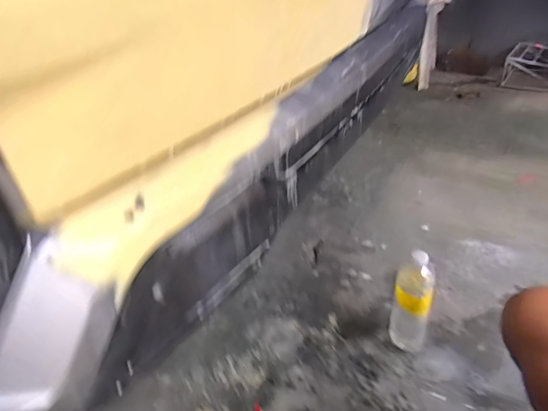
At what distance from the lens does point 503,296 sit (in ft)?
3.326

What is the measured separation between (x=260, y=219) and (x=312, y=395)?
54.4 centimetres

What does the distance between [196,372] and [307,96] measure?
0.701 m

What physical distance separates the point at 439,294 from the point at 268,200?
0.753 m

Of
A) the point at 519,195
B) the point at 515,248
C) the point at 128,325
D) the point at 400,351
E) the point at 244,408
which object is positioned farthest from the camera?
the point at 519,195

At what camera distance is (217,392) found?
870 mm

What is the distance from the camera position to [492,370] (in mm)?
853

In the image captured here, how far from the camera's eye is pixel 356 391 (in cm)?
84.2

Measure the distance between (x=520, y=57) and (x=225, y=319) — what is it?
7.384 feet

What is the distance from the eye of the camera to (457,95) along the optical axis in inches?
85.97

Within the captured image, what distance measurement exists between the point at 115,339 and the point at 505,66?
8.280 feet

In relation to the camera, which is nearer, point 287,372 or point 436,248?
point 287,372

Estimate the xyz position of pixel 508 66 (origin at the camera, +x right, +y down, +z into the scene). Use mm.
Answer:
(1310, -775, 2212)

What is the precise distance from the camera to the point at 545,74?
213.2 cm

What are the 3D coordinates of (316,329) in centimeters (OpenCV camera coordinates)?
(10.5, 30.8, 98.3)

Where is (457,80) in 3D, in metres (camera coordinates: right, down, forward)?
(1.062, -0.726, 2.296)

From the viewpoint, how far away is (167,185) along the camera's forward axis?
37.2 centimetres

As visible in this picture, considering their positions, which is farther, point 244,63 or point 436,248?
point 436,248

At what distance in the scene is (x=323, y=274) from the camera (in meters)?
1.157

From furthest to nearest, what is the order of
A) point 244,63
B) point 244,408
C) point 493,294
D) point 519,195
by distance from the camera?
point 519,195, point 493,294, point 244,408, point 244,63

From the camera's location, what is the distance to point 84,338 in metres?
0.339

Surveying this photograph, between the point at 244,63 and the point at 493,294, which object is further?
the point at 493,294

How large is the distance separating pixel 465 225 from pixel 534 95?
1227mm
